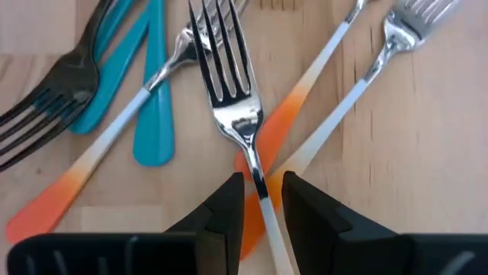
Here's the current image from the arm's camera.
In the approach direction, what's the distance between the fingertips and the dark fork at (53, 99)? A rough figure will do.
2 cm
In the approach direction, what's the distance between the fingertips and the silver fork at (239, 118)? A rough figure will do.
2 cm
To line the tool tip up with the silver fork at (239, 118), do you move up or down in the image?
Up
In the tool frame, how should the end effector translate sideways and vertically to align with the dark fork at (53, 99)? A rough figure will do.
Left by 10 cm, up by 3 cm
